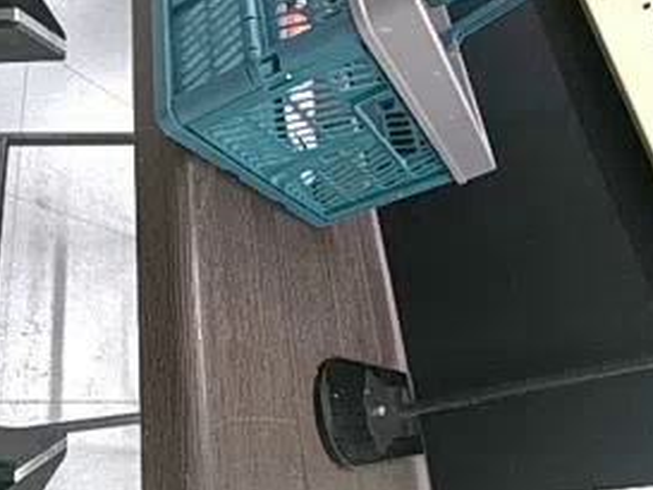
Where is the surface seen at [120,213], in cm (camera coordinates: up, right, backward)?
(7.9, -52.6, -130.9)

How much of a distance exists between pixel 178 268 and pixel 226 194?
2.67 inches

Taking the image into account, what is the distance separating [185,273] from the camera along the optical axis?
0.26 metres

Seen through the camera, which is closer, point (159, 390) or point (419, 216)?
point (159, 390)

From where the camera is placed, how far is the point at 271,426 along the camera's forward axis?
281 millimetres

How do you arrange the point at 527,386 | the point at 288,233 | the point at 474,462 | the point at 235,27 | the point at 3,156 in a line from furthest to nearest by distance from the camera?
1. the point at 3,156
2. the point at 474,462
3. the point at 527,386
4. the point at 288,233
5. the point at 235,27

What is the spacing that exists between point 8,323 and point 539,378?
3.094ft

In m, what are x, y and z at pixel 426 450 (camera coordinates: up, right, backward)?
(-0.194, 0.094, -0.492)

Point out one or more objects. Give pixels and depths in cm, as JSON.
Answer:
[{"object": "basket", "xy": [278, 125], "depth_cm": 31.6}]

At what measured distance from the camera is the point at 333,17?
0.774ft

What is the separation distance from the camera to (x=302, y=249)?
38.1 centimetres

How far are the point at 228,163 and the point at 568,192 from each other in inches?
13.22

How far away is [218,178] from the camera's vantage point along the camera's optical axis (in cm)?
30.9

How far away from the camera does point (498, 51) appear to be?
552 mm

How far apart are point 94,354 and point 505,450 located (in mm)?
935

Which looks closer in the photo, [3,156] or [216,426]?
[216,426]

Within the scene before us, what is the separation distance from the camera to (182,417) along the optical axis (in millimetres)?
234

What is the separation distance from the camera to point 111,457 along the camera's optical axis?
1.05 m
